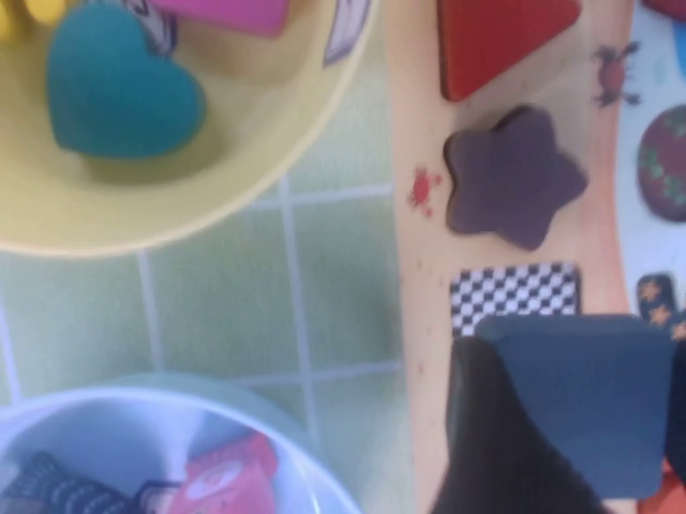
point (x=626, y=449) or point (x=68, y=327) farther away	point (x=68, y=327)
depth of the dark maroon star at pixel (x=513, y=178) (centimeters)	17
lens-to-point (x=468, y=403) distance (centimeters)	9
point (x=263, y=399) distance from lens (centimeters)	18
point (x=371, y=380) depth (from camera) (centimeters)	18
